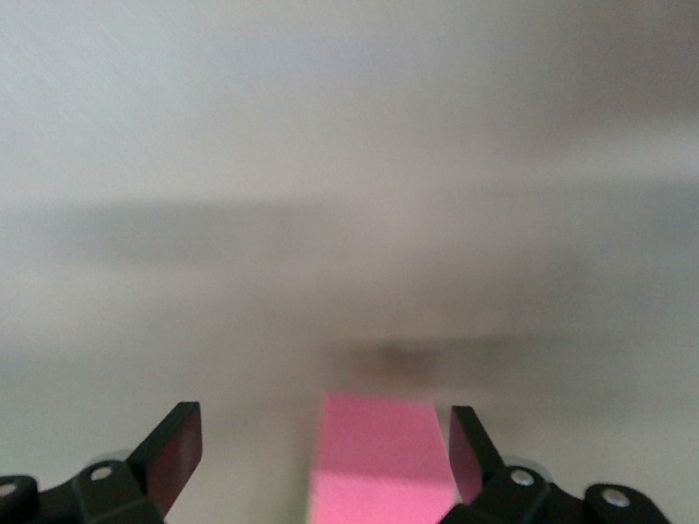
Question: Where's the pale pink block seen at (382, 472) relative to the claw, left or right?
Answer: right

